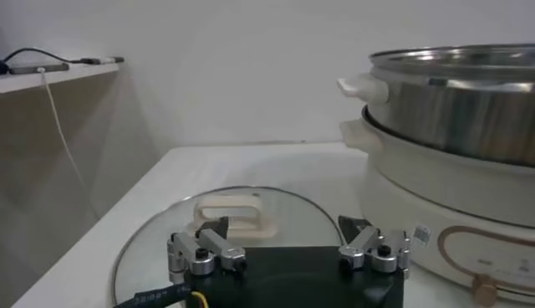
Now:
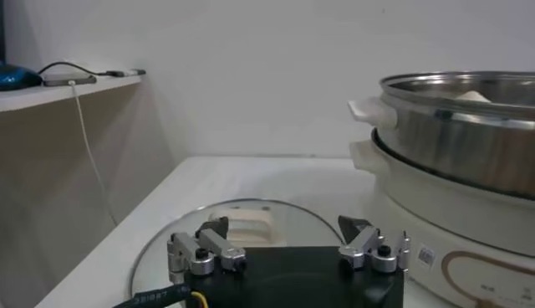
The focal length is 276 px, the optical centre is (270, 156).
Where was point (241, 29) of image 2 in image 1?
[222, 11]
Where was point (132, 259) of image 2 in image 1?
[116, 254]
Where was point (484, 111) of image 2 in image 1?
[479, 76]
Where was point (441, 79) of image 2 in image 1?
[431, 55]
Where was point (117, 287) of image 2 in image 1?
[101, 282]
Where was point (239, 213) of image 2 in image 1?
[227, 201]
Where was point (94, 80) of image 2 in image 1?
[66, 67]
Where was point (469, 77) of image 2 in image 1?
[459, 52]
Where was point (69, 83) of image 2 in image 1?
[38, 70]
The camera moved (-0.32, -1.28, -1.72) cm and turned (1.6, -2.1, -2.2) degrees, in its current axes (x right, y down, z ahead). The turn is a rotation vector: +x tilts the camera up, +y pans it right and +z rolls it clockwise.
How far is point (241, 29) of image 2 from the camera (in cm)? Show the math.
Match in image 1: (222, 11)
Lens distortion: small
Corrected for the turn = (222, 11) rotated by (-1.6, 2.1, 2.2) degrees = (238, 20)
Parallax in y = 20 - 29 = -9 px, too small to triangulate
Depth ~ 60.7 cm
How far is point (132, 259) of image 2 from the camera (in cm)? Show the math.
Match in image 1: (116, 254)
Lens distortion: small
Corrected for the turn = (116, 254) rotated by (-1.6, 2.1, 2.2) degrees = (124, 255)
Parallax in x = 124 - 132 = -8 px, too small to triangulate
Depth ~ 38.3 cm
